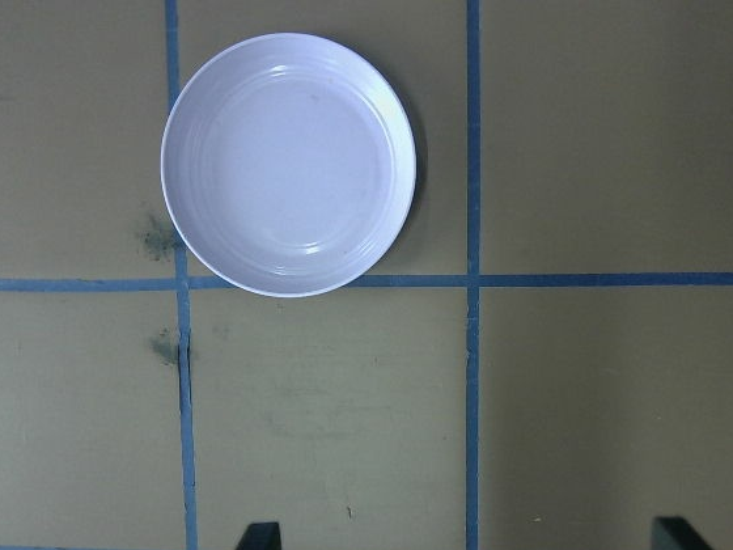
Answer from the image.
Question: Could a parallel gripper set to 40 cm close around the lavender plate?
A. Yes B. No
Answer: A.

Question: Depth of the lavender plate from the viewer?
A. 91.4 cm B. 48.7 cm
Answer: B.

